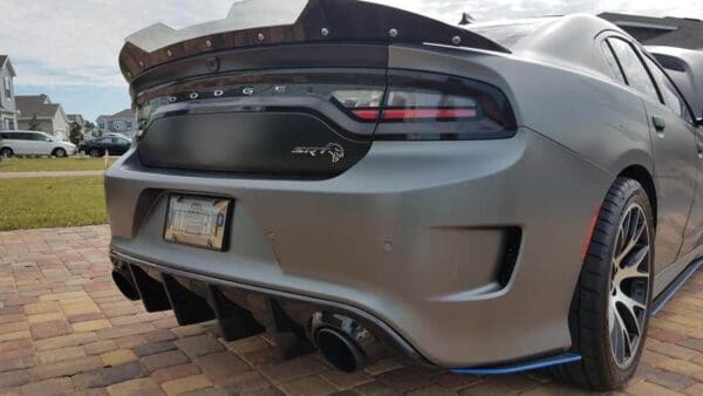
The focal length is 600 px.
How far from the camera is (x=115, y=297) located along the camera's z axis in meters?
3.62

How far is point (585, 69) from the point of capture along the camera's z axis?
2246 millimetres

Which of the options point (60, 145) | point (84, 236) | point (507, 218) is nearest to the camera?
point (507, 218)

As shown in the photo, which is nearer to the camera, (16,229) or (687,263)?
(687,263)

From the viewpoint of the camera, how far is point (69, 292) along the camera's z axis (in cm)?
368

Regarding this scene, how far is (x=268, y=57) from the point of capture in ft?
6.28

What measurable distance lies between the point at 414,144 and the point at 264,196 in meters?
0.48

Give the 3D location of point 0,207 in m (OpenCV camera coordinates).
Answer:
(-4.62, 0.13, 7.92)

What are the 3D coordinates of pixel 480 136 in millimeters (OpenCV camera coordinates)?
(371, -176, 1726)

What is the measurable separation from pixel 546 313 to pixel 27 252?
4.40m

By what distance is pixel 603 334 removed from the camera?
6.75 feet

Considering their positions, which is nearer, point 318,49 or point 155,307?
point 318,49

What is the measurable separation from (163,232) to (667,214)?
225cm

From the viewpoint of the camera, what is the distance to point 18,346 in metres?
2.80

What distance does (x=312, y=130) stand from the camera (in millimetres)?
1816

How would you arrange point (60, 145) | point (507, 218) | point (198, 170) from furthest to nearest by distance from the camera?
point (60, 145)
point (198, 170)
point (507, 218)

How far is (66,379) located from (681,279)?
3.26m

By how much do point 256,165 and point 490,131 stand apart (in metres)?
0.74

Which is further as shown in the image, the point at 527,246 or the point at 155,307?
the point at 155,307

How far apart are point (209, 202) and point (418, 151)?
0.75 meters

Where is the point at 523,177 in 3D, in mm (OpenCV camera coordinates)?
(496, -59, 1741)

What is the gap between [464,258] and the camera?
169 centimetres

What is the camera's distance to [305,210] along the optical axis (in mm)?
1749
